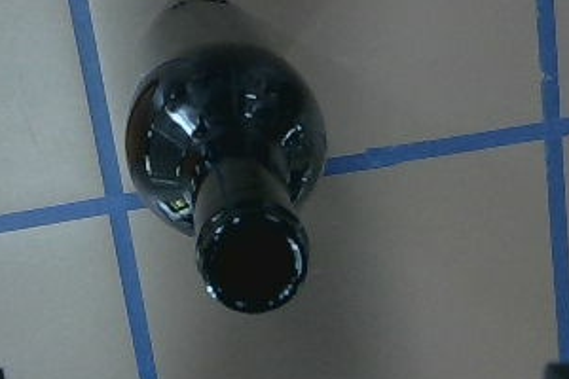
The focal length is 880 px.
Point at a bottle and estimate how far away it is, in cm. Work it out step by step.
Position in the image: (226, 131)
Endpoints: (125, 138), (321, 169)
Apparent size = sqrt((321 - 125)^2 + (169 - 138)^2) = 198 px
Real size ≈ 7.1 cm
Distance = focal length * real size / apparent size = 880 * 7.1 / 198 = 31.6 cm
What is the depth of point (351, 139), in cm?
47.8
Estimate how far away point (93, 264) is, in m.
0.487
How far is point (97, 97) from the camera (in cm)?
46.5
